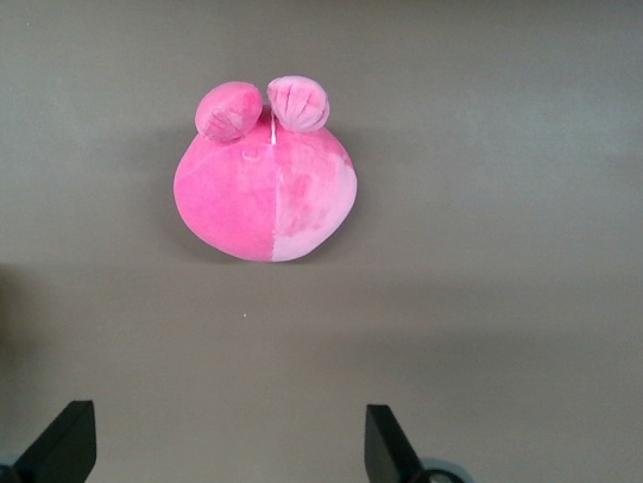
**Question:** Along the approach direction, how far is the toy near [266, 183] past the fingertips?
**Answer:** ~258 mm.

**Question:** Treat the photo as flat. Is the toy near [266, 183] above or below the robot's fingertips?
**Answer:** Above.

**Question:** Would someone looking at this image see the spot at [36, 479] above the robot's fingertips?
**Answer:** No.

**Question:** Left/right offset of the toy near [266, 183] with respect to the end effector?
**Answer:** Right: 14 mm.

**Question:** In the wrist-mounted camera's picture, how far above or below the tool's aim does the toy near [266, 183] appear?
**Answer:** Up: 88 mm.

